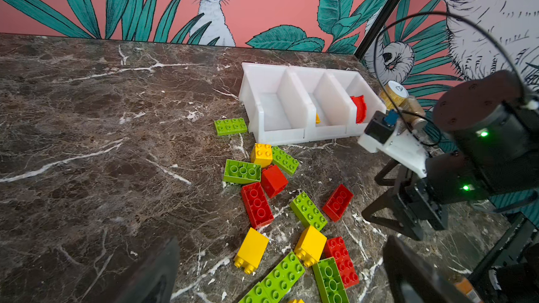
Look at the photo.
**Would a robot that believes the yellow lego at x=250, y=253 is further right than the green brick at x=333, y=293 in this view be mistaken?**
Yes.

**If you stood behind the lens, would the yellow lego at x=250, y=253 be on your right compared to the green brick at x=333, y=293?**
No.

